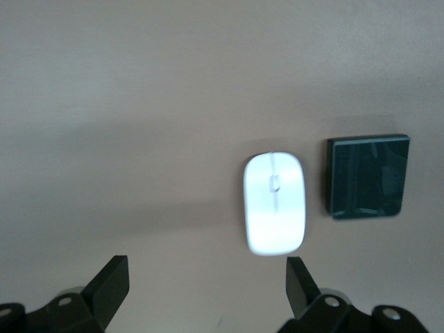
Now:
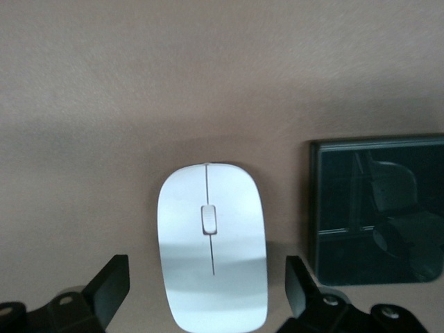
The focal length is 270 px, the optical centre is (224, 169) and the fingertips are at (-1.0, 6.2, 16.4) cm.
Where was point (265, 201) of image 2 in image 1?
[303, 174]
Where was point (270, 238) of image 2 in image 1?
[305, 197]
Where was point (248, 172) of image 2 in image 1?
[294, 157]
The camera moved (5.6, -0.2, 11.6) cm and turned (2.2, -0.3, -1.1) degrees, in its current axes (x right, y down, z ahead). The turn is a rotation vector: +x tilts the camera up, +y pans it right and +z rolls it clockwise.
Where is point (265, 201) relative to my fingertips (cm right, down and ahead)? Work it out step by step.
Same point in image 1: (303, 174)
Lens distortion: small
Without the rotation = (303, 174) rotated by (-2.2, 0.3, 1.1) degrees = (304, 186)
Shift in x = 304 - 265 = 39 px
Pixels from centre = 304 - 224 = 80 px
Depth = (focal length * move right - pixels from centre * move ahead) / shift = (270 * 5.6 - 80 * 11.6) / 39 = (1512 - 928) / 39 = 584 / 39 = 15.0 cm
Right of the camera = (x - centre x) * depth / focal length = (265 - 224) * 15.0 / 270 = 2.3 cm
Down from the camera = (y - centre y) * depth / focal length = (201 - 169) * 15.0 / 270 = 1.8 cm
From the fingertips = (right, down, depth) - fingertips = (2.3, 1.8, 15.0) - (-1.0, 6.2, 16.4) = (3.3, -4.4, -1.4) cm
Between the fingers? no
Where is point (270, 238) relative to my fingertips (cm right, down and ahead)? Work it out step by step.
Same point in image 1: (305, 197)
Lens distortion: small
Without the rotation = (305, 197) rotated by (-2.2, 0.3, 1.1) degrees = (306, 209)
Shift in x = 306 - 270 = 36 px
Pixels from centre = 306 - 224 = 82 px
Depth = (focal length * move right - pixels from centre * move ahead) / shift = (270 * 5.6 - 82 * 11.6) / 36 = (1512 - 951.2) / 36 = 560.8 / 36 = 15.6 cm
Right of the camera = (x - centre x) * depth / focal length = (270 - 224) * 15.6 / 270 = 2.7 cm
Down from the camera = (y - centre y) * depth / focal length = (238 - 169) * 15.6 / 270 = 4.0 cm
From the fingertips = (right, down, depth) - fingertips = (2.7, 4.0, 15.6) - (-1.0, 6.2, 16.4) = (3.7, -2.2, -0.8) cm
Between the fingers? no
